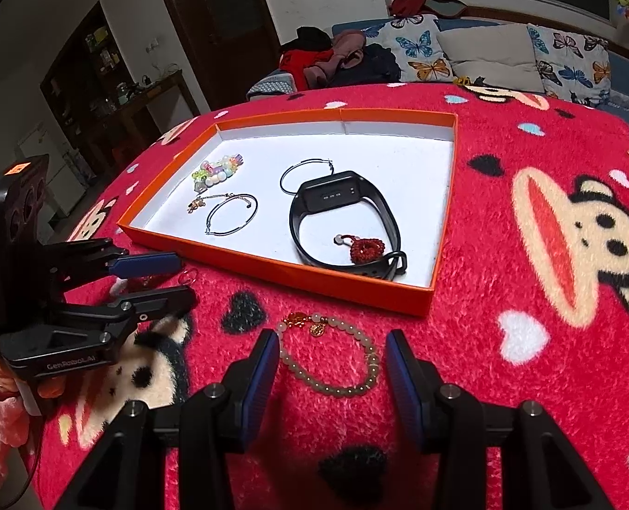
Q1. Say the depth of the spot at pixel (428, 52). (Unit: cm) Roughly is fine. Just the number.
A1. 118

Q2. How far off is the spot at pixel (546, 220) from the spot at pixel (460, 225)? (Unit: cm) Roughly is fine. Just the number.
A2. 7

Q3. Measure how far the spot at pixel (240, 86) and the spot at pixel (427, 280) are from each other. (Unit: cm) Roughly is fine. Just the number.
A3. 257

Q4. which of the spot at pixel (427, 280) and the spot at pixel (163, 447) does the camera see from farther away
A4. spot at pixel (427, 280)

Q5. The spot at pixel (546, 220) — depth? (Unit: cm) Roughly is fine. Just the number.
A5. 15

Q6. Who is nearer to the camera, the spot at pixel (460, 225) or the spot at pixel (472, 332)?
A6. spot at pixel (472, 332)

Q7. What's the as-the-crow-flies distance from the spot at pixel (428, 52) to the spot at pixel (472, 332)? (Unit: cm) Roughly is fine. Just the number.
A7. 166

